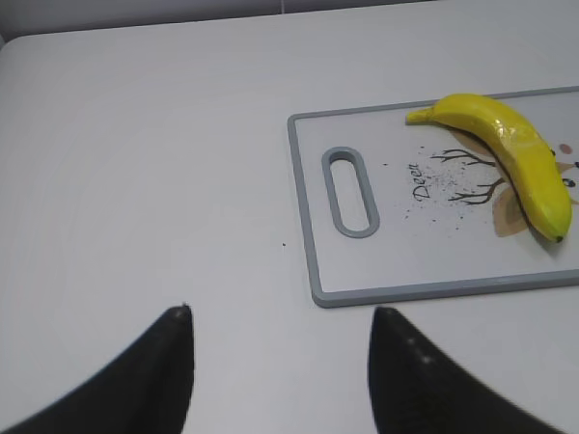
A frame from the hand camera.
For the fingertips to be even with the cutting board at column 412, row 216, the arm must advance 28.4 centimetres.
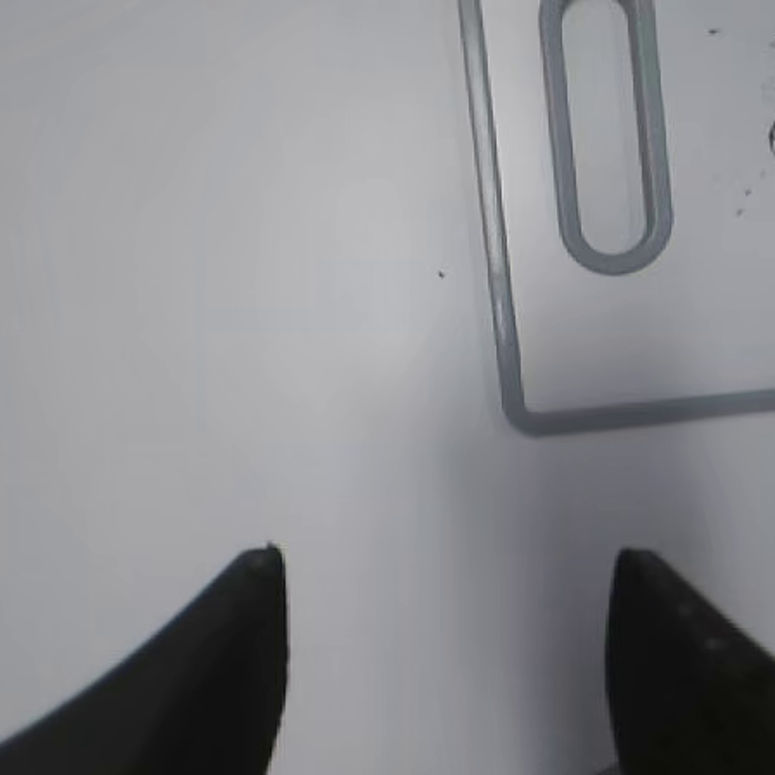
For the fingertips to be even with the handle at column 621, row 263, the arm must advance 20.4 centimetres.
